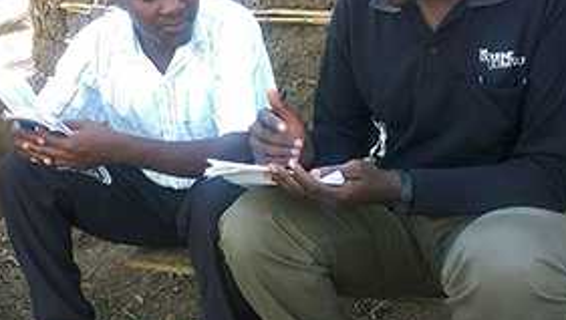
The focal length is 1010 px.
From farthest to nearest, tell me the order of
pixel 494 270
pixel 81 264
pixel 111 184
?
pixel 81 264
pixel 111 184
pixel 494 270

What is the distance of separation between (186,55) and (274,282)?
0.73 metres

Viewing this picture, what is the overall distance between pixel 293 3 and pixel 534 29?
139 cm

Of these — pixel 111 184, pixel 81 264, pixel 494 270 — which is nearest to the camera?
pixel 494 270

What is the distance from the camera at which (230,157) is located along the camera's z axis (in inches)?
109

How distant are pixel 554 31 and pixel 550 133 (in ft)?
0.79

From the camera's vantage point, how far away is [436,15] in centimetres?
260

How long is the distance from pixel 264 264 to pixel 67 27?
216 centimetres

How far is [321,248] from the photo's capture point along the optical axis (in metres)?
2.58

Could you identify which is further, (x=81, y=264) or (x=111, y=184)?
(x=81, y=264)

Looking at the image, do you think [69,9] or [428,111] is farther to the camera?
[69,9]

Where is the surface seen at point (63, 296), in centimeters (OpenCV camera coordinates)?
(-64, 40, 292)

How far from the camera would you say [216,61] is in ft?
9.39

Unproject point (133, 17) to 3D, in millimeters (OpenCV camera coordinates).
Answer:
(-418, -402, 2824)

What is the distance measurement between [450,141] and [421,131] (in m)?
0.09

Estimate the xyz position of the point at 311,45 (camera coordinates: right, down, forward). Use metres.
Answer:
(0.10, -0.42, 3.77)

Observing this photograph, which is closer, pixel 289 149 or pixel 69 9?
pixel 289 149

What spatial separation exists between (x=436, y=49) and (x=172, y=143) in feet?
2.41

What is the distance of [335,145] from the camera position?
2825mm

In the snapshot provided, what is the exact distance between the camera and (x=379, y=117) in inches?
109

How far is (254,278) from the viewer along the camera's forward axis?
99.5 inches

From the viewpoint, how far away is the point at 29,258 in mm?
2879

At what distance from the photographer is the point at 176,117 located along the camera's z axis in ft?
9.58
